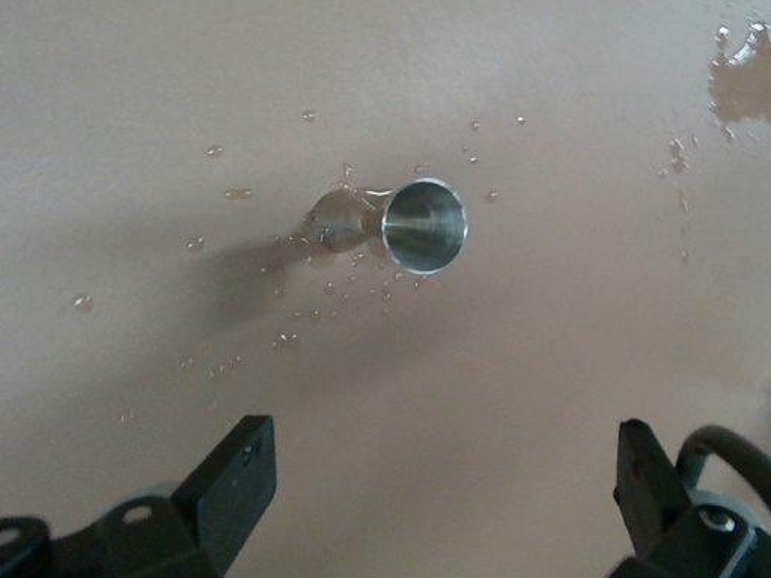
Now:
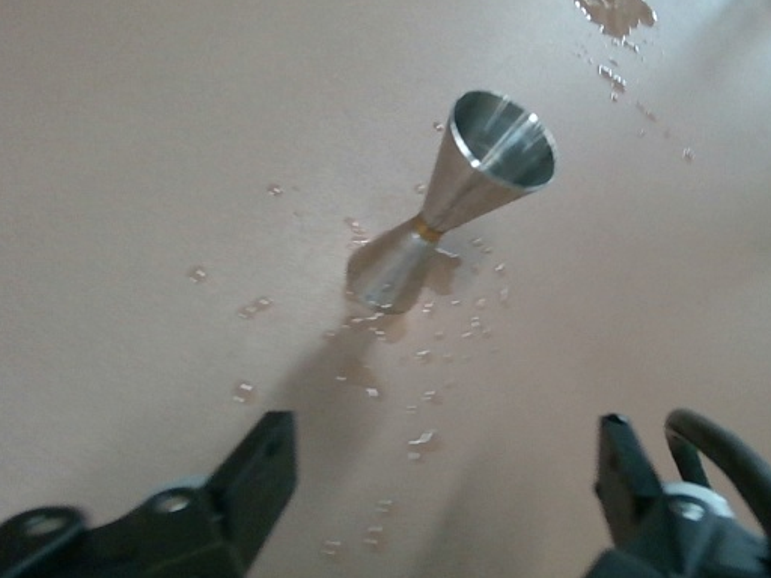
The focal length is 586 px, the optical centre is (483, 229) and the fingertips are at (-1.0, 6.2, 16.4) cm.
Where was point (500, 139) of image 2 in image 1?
[434, 219]
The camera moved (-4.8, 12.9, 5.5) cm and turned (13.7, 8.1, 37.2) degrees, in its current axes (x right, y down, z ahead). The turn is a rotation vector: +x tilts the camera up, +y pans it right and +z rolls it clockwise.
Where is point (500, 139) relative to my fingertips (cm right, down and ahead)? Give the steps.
In image 1: (434, 219)
Lens distortion: small
Corrected for the turn = (434, 219) rotated by (-13.7, -8.1, -37.2) degrees = (402, 414)
Shift in y = 414 − 139 = 275 px
Pixels from centre = 414 − 229 = 185 px
Depth = (focal length × move down − pixels from centre × move ahead) ÷ shift = (586 × 12.9 − 185 × 5.5) ÷ 275 = (7559.4 − 1017.5) ÷ 275 = 6541.9 ÷ 275 = 23.8 cm
Right of the camera = (x − centre x) × depth ÷ focal length = (500 − 483) × 23.8 ÷ 586 = 0.7 cm
Down from the camera = (y − centre y) × depth ÷ focal length = (139 − 229) × 23.8 ÷ 586 = -3.7 cm
Offset = (right, down, depth) − fingertips = (0.7, -3.7, 23.8) − (-1.0, 6.2, 16.4) = (1.7, -9.9, 7.4) cm
Between the fingers? no
